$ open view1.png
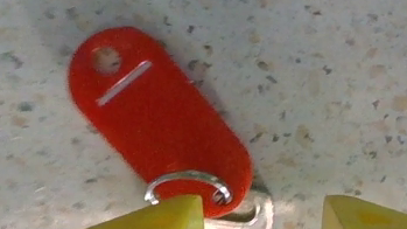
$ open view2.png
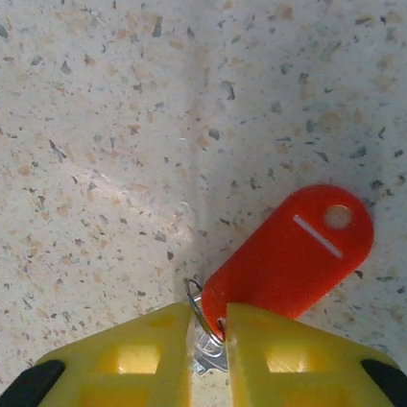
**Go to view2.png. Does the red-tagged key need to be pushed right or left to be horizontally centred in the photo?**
left

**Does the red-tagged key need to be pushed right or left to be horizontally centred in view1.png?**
right

